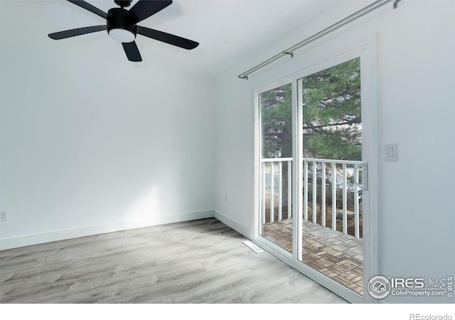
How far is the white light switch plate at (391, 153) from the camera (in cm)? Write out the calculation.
Edges: (391, 143), (391, 161)
Physical size ≈ 12.1 cm
Apparent size = 161 - 143 = 18 px
Focal length ≈ 220 px
Distance from the camera = focal length × physical size / apparent size = 220 × 12.1 / 18 = 147.9 cm
